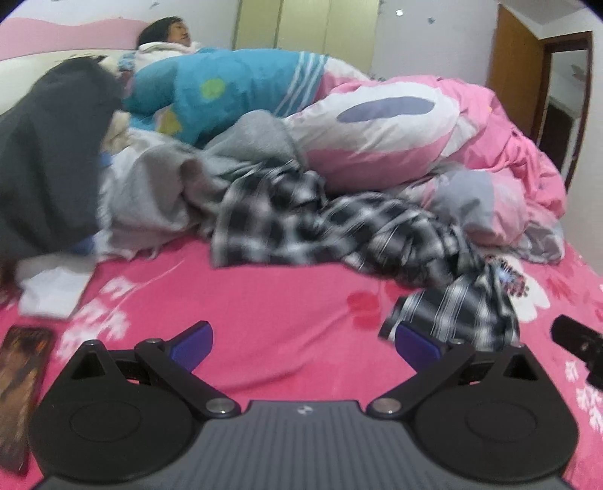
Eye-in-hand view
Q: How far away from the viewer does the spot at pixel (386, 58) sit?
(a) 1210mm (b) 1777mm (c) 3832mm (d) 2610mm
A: (b)
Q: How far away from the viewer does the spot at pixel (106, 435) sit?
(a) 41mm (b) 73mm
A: (a)
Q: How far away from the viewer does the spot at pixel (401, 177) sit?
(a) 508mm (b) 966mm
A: (a)
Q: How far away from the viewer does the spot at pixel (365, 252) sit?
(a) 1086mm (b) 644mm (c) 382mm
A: (c)
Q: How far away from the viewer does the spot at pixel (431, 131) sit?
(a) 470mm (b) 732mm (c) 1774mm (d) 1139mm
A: (a)
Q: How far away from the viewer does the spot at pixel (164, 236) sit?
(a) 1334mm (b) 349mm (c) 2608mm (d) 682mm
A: (b)
